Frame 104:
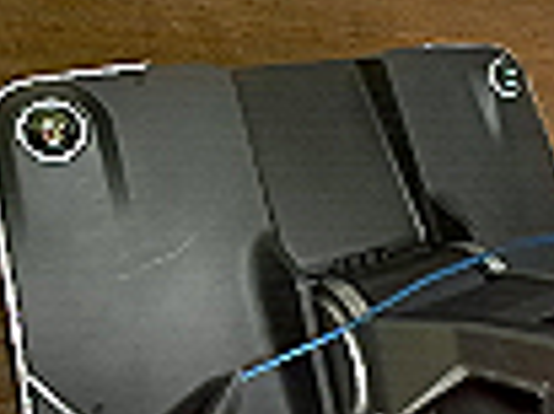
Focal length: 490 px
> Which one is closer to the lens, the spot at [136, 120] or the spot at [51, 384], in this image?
the spot at [51, 384]
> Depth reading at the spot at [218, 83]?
roughly 491 mm
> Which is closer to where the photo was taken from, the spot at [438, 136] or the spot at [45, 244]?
the spot at [45, 244]
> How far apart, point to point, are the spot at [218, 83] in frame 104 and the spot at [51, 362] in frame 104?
roughly 287 mm
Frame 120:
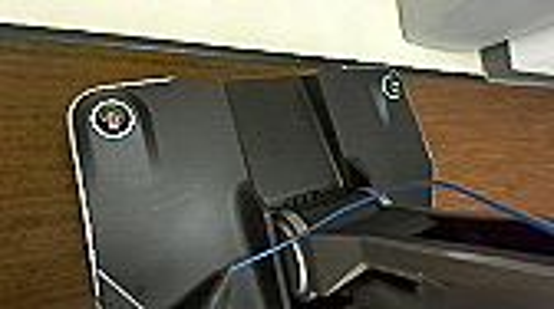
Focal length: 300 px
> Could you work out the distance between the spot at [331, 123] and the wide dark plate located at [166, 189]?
roughly 316 mm
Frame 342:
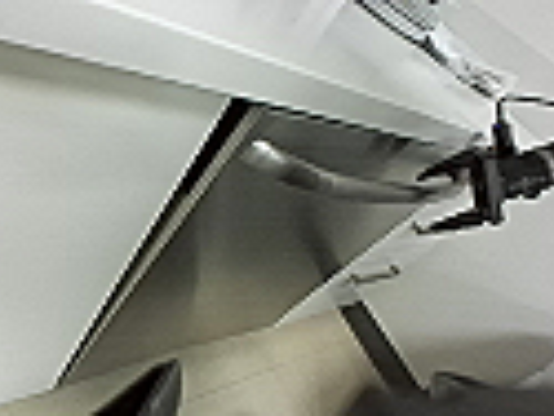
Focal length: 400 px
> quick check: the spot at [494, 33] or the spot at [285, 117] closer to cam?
the spot at [285, 117]
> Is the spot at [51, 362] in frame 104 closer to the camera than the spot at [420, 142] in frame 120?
yes
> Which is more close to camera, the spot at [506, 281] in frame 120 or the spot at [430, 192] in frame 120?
the spot at [506, 281] in frame 120
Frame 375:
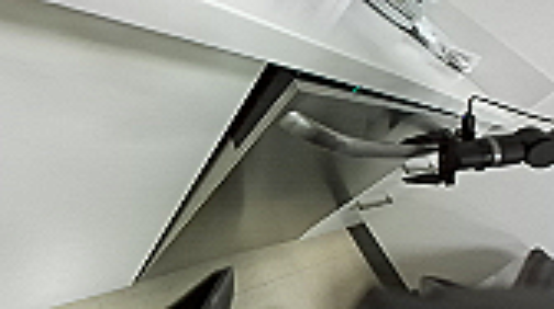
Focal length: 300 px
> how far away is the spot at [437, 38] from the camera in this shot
roughly 1006 mm
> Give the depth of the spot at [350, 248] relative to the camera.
roughly 1521 mm
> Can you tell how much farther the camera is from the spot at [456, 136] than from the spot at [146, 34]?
roughly 361 mm
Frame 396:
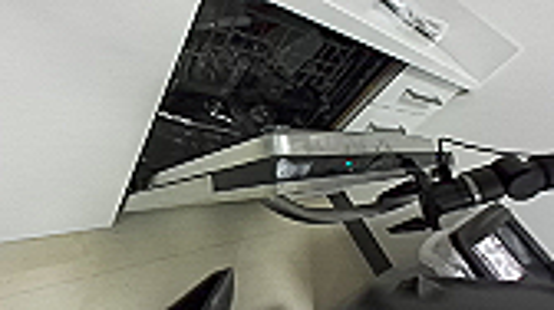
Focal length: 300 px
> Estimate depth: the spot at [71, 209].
roughly 808 mm
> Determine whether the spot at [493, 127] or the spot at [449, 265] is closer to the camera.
the spot at [449, 265]
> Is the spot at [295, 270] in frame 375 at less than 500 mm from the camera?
no
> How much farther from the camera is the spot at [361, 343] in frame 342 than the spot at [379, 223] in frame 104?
1020 mm
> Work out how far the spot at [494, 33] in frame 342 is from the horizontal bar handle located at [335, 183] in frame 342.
roughly 1033 mm
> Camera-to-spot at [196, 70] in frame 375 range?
roughly 318 mm
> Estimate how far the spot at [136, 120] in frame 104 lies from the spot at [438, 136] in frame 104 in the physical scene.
roughly 338 mm
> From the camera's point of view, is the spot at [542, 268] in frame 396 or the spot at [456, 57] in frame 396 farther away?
the spot at [456, 57] in frame 396
